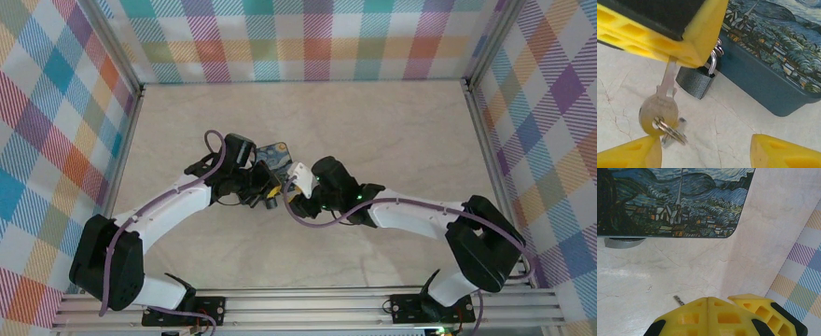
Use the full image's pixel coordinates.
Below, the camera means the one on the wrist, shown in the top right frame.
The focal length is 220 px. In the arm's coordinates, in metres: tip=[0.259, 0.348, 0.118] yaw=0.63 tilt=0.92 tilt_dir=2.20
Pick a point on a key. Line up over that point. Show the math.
Key: pixel (658, 110)
Where the gripper would land: (705, 159)
Error right in the image ≈ -0.019 m
Error up in the image ≈ 0.013 m
Image right, in the arm's axes = (cos(yaw), sin(yaw)) = (cos(0.63), sin(0.63)) = (0.808, 0.589)
Image up, in the arm's axes = (-sin(yaw), cos(yaw)) = (-0.589, 0.808)
Move = error right × image right + error up × image up = -0.019 × (0.808, 0.589) + 0.013 × (-0.589, 0.808) = (-0.023, -0.001) m
Goal = tip + move = (0.259, 0.348) + (-0.023, -0.001) = (0.236, 0.347) m
Distance to move = √((-0.023)² + (-0.001)²) = 0.023 m
Already lined up (within 0.02 m)? 0.023 ≥ 0.02, so no
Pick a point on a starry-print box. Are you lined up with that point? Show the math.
Starry-print box: pixel (793, 36)
Where the gripper would land: (705, 159)
Error right in the image ≈ 0.060 m
Error up in the image ≈ 0.072 m
Image right, in the arm's axes = (cos(yaw), sin(yaw)) = (cos(0.63), sin(0.63)) = (0.808, 0.589)
Image up, in the arm's axes = (-sin(yaw), cos(yaw)) = (-0.589, 0.808)
Move = error right × image right + error up × image up = 0.060 × (0.808, 0.589) + 0.072 × (-0.589, 0.808) = (0.006, 0.094) m
Goal = tip + move = (0.259, 0.348) + (0.006, 0.094) = (0.265, 0.442) m
Distance to move = √(0.006² + 0.094²) = 0.094 m
Lined up (within 0.02 m)? 0.094 ≥ 0.02, so no
